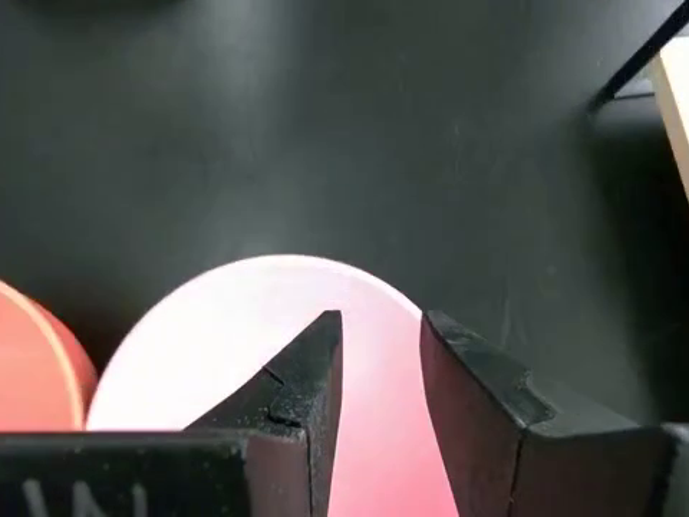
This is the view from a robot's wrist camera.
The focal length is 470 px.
### Now determine: the point at (470, 432) or the pink bowl near (208, 345), which is farther from the camera? Return JSON.
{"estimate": "pink bowl near (208, 345)"}

### How far away does the point at (55, 223) sit from the point where this was shot in meters? Return JSON.
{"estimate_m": 0.271}

### What's the camera depth reading for the point at (187, 355) in meters? Return JSON.
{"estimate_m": 0.206}

### What's the distance from my viewpoint to the point at (303, 155) in meters? Return JSON.
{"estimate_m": 0.282}

